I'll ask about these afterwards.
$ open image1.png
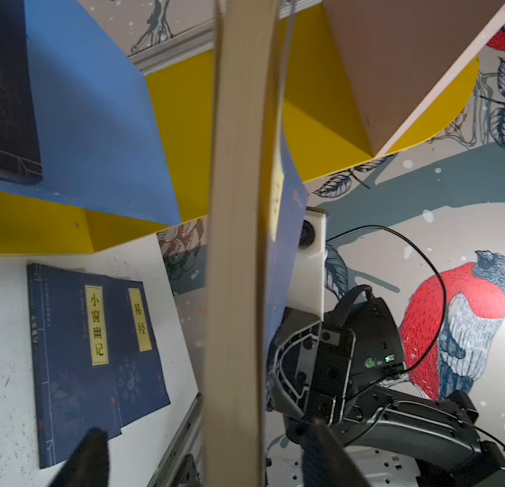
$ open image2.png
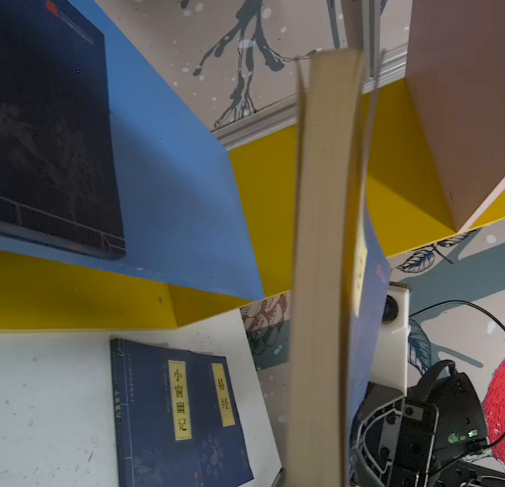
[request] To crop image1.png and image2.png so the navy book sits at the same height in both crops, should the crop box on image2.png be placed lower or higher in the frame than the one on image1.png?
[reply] lower
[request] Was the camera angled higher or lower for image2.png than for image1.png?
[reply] higher
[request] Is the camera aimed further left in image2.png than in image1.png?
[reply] yes
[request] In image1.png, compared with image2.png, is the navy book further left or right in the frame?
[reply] left
